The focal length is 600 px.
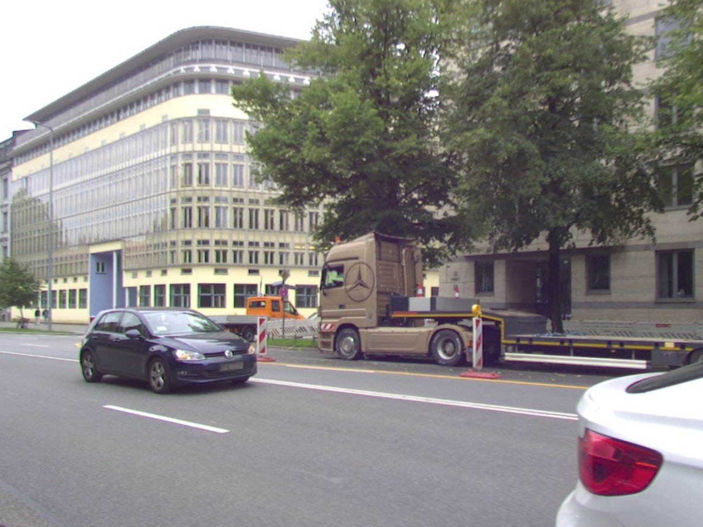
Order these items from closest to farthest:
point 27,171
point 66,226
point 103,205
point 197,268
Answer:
point 197,268
point 103,205
point 66,226
point 27,171

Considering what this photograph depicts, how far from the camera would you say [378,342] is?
1726 cm

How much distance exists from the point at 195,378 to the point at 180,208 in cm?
4054

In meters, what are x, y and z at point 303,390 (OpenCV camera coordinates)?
(-0.84, 2.21, 10.56)

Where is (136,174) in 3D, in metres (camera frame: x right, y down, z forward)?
(-18.77, -7.50, 54.36)

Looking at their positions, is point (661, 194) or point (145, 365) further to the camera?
point (661, 194)

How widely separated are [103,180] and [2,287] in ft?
46.6

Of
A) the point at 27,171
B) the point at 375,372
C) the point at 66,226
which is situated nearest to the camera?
the point at 375,372

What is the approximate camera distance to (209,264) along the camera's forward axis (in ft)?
159

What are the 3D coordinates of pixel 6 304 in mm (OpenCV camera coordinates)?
(-26345, 3166, 47523)

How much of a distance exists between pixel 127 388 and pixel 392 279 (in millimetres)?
9671

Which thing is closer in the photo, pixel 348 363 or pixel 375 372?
pixel 375 372

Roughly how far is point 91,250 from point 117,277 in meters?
3.71

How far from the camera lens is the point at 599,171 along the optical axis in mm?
14948

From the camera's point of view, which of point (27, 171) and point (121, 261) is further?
point (27, 171)

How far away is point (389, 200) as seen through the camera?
21.2 meters

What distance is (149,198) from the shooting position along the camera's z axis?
52.1m

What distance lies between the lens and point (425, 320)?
53.2 feet

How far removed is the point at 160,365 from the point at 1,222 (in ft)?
263

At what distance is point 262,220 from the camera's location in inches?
1955

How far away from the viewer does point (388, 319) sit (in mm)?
18503

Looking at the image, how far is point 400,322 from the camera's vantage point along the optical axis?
1665cm

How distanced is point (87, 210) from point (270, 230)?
22854 mm
